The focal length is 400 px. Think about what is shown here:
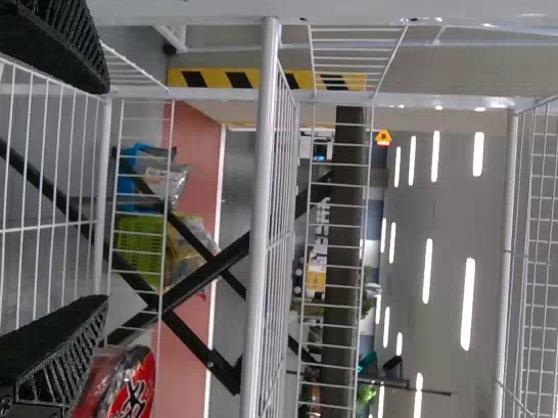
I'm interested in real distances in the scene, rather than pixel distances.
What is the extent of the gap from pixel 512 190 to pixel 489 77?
1.135 metres

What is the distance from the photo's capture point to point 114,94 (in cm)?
55.6

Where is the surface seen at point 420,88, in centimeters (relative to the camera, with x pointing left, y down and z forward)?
(-52.0, -44.4, 146.7)

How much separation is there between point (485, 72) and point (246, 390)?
1508 millimetres

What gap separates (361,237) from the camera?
1.733 ft

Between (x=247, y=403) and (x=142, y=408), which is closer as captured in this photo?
(x=247, y=403)

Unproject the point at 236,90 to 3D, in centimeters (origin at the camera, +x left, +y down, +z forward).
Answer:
(5.7, -16.0, 53.4)

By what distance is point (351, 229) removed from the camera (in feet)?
1.737

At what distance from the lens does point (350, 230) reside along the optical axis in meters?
0.530

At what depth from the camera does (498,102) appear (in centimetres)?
49.6

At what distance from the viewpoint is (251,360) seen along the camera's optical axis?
287 mm

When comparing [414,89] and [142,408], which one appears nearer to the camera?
[142,408]

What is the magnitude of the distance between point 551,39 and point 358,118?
1281 millimetres

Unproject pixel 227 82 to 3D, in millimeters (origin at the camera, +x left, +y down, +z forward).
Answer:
(208, -510, 1590)

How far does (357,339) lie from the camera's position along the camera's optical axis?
52.3 centimetres

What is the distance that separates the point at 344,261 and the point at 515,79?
1281 mm

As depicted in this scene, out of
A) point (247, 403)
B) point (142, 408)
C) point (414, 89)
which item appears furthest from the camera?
point (414, 89)

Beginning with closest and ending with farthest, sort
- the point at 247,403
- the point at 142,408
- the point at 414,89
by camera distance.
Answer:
1. the point at 247,403
2. the point at 142,408
3. the point at 414,89

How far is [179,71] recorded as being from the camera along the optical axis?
1611 mm

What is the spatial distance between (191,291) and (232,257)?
102 mm

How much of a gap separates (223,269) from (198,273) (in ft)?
0.151

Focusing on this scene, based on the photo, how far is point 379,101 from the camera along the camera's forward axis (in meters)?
0.512
